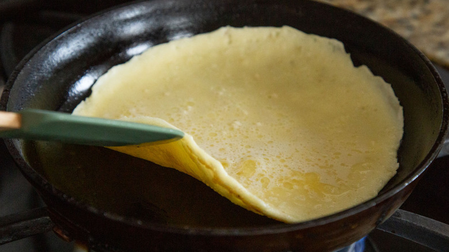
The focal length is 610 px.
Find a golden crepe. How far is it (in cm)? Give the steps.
Pixel: (262, 118)
Endpoints: (98, 79), (395, 151)
Span in pixels = √((395 − 98)² + (151 − 79)²) = 306 px
Real span ≈ 18.5 cm
Distance = focal length × real span ÷ span in pixels = 610 × 18.5 ÷ 306 = 36.9 cm
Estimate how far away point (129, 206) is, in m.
0.325
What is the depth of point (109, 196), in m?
0.328
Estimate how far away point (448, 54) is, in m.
0.466
